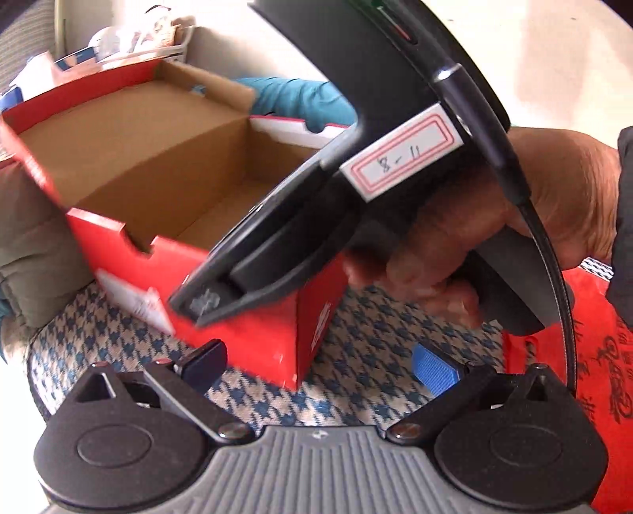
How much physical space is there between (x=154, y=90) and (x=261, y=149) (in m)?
0.234

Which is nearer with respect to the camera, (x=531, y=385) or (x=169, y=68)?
(x=531, y=385)

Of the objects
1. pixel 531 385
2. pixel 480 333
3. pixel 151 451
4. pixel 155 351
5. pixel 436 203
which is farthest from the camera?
pixel 480 333

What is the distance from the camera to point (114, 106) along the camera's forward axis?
1.041ft

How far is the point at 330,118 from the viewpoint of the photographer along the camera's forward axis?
49.8 cm

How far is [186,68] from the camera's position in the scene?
397 millimetres

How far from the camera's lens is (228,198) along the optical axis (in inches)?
17.54

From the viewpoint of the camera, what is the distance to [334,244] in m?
0.098

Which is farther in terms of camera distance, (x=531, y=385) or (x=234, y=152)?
(x=234, y=152)

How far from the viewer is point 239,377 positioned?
0.233 meters

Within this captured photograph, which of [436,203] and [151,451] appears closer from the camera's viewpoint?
[151,451]

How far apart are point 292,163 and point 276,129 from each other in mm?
63

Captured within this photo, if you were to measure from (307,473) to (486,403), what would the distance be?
0.207 feet

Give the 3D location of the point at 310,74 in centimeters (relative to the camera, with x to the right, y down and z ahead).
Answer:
(-1.8, -43.5, 53.6)

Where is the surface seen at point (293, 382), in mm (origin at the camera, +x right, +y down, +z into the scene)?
(-19, 82, 216)

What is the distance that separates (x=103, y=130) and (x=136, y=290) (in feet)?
0.837

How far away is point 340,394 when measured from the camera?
0.750 feet

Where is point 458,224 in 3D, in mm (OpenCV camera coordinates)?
(49, -17, 94)

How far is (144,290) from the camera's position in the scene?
20.7cm

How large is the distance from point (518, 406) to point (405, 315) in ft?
0.802

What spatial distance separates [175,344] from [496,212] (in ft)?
0.860

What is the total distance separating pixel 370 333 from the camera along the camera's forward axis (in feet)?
0.921

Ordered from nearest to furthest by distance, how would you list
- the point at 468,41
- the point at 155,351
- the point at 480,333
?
1. the point at 155,351
2. the point at 480,333
3. the point at 468,41
